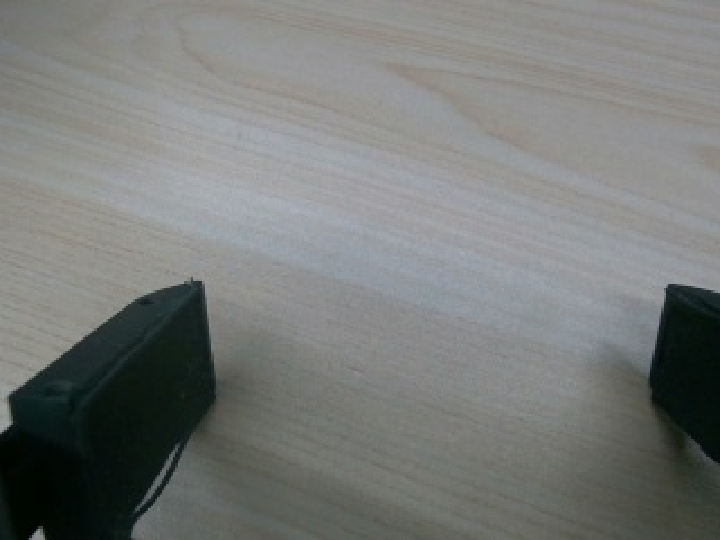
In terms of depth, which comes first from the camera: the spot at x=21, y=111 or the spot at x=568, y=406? spot at x=568, y=406
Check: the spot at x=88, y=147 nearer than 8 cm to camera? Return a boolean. False
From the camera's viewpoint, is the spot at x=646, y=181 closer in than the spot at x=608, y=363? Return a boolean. False
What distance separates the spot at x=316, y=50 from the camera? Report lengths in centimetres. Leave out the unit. 15.0
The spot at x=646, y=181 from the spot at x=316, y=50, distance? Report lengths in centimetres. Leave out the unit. 10.2
